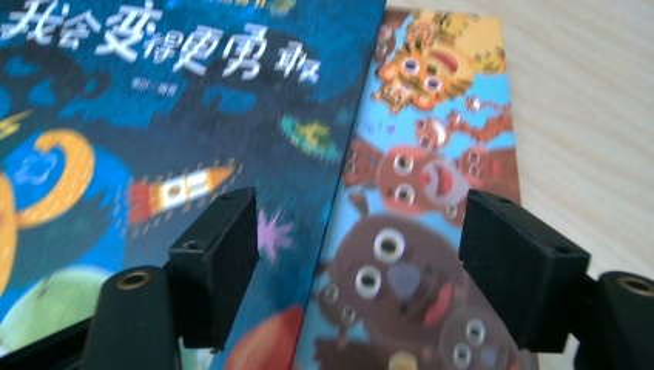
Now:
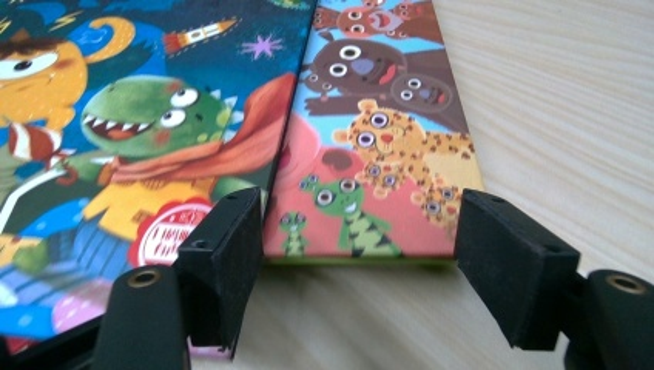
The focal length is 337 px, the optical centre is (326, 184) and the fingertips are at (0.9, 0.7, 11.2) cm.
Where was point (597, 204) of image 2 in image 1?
out of view
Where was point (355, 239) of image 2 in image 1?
out of view
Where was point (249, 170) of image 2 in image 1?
out of view
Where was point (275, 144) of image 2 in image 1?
out of view
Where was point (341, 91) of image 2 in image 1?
[368, 331]
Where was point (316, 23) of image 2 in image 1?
[348, 173]
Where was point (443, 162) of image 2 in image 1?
out of view
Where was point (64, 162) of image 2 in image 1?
out of view
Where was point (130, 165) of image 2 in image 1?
out of view
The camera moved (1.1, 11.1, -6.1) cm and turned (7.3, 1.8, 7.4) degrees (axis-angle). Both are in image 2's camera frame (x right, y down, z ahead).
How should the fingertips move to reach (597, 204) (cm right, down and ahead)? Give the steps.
In image 1: out of view, so can't triangulate
Estimated depth ≈ 15.9 cm
Right of the camera ≈ 13.0 cm
Down from the camera ≈ 0.9 cm
Offset = (right, down, depth) - fingertips = (13.0, 0.9, 15.9) - (0.9, 0.7, 11.2) = (12.1, 0.2, 4.7) cm
Between the fingers? no
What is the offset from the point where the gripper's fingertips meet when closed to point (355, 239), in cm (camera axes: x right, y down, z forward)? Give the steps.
In image 1: out of view, so can't triangulate
Estimated depth ≈ 13.2 cm
Right of the camera = (x - centre x) * depth / focal length = (355 - 326) * 13.2 / 337 = 1.1 cm
Down from the camera = (y - centre y) * depth / focal length = (239 - 184) * 13.2 / 337 = 2.2 cm
Offset = (right, down, depth) - fingertips = (1.1, 2.2, 13.2) - (0.9, 0.7, 11.2) = (0.2, 1.5, 2.0) cm
Between the fingers? no
